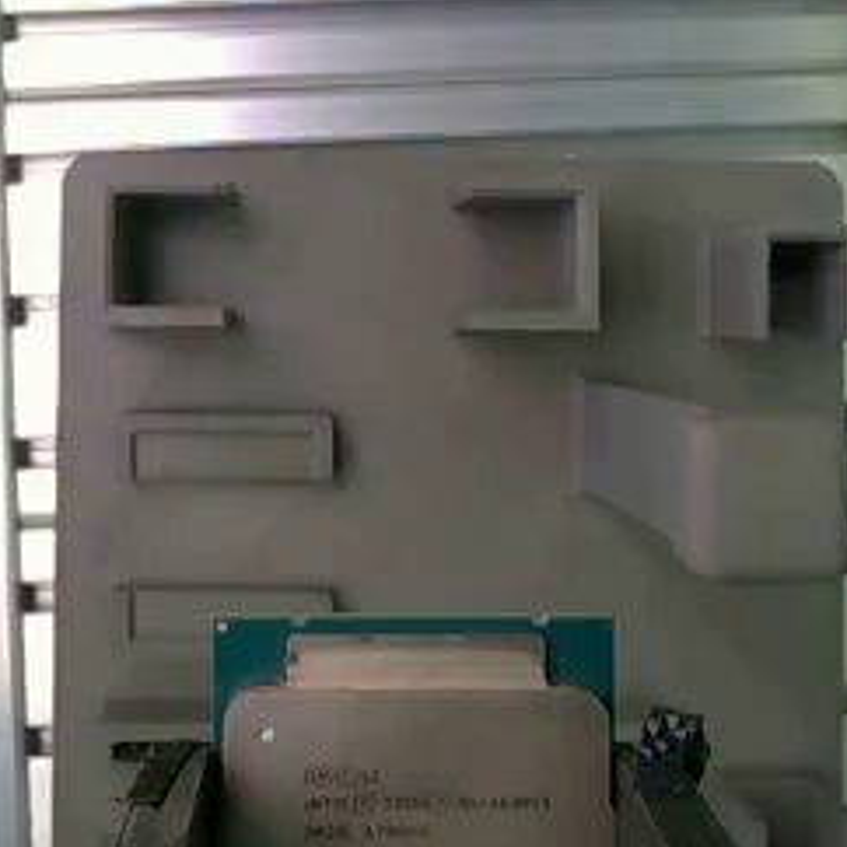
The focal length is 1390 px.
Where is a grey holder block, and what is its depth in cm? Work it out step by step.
Position in the image: (740, 491)
Edges: (696, 572), (718, 413)
Apparent size = sqrt((718 - 696)**2 + (572 - 413)**2) = 161 px
Physical size ~ 2.9 cm
Distance = focal length * physical size / apparent size = 1390 * 2.9 / 161 = 25.0 cm
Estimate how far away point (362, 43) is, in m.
0.393
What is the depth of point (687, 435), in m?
0.251
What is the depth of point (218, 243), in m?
0.385
